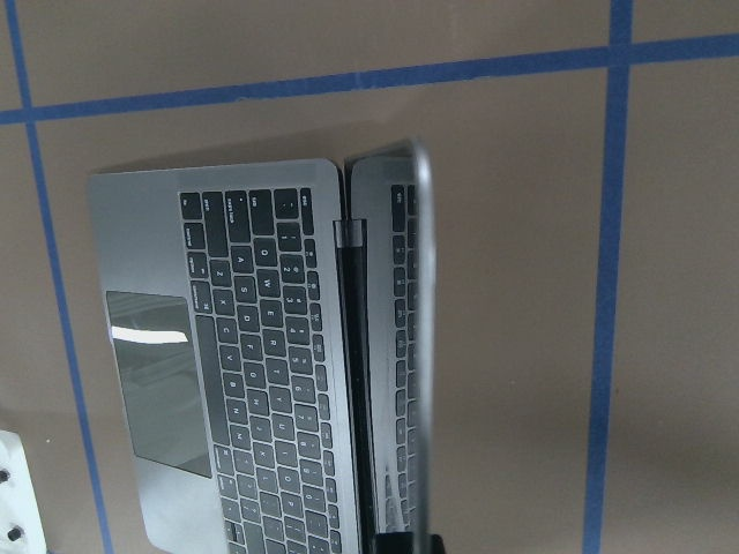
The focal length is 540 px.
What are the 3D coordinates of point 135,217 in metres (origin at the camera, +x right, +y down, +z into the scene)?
(-0.165, -0.044, 0.379)

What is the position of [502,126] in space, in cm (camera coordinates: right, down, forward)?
(7.1, -8.2, 28.6)

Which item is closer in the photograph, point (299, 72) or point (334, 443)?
point (299, 72)

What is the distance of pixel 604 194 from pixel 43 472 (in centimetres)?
51.4

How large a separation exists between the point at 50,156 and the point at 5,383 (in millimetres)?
217

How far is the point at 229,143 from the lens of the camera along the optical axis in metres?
0.343

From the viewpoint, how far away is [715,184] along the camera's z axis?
0.258 m

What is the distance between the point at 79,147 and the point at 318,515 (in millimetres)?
311

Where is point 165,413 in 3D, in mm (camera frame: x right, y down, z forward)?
(-155, 103, 409)

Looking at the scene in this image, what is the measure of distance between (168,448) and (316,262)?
214mm

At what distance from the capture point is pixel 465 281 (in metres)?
0.311

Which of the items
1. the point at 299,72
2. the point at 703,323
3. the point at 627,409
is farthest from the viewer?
the point at 299,72

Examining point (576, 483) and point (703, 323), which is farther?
point (576, 483)

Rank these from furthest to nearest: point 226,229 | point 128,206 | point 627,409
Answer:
point 128,206 → point 226,229 → point 627,409

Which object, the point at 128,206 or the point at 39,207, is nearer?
the point at 128,206

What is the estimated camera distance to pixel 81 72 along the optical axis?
14.64 inches

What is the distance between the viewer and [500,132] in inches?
11.30

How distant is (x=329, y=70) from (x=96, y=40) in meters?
0.174

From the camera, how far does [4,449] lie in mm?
474

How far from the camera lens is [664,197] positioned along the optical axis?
26.7cm

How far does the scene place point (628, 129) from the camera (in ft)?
0.873

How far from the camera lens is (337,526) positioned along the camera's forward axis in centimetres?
36.0

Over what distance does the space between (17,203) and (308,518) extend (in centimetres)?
32.9
